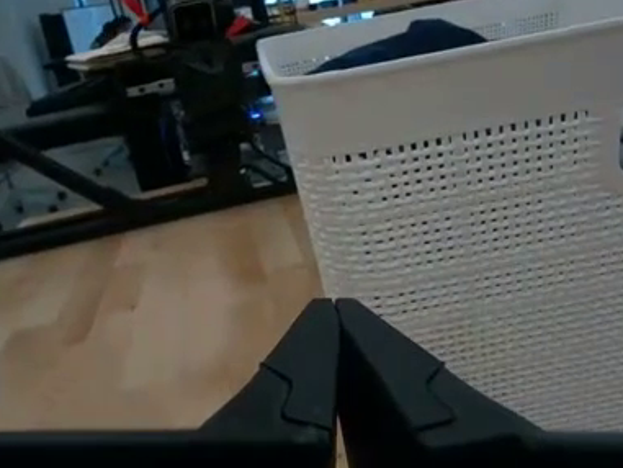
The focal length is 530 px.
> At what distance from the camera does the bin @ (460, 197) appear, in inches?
7.2 inches or so.
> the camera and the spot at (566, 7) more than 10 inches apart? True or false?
True
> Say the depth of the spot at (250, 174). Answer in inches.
Roughly 29.3 inches.
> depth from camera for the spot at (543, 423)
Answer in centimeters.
Maybe 22.5 centimeters.
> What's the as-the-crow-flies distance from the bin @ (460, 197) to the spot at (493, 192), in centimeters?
Best guess: 1.1 centimeters.
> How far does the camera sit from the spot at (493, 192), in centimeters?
The depth is 18.3 centimeters.
